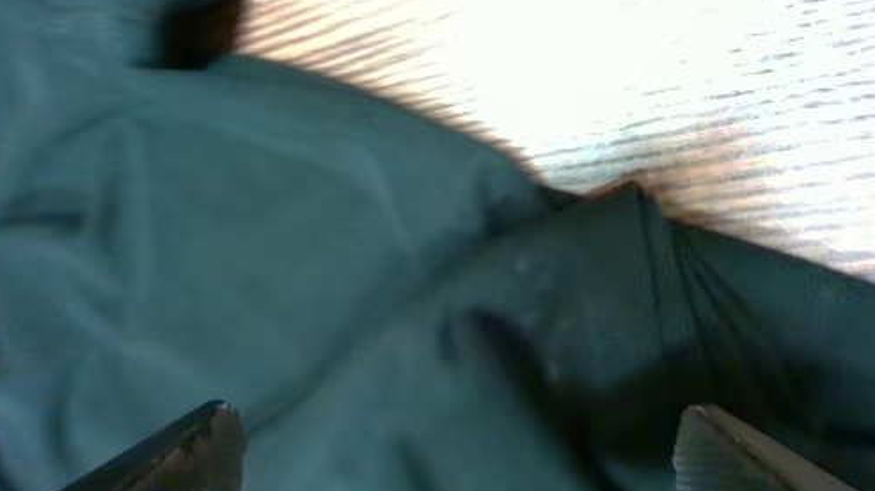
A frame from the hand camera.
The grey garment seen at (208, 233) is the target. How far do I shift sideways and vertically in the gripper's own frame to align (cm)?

left by 10.0 cm, down by 2.7 cm

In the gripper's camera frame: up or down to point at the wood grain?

up

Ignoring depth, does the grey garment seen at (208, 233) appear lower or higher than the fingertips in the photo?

higher

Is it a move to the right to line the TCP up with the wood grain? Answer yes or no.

yes

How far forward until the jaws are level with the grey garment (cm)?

13.3 cm

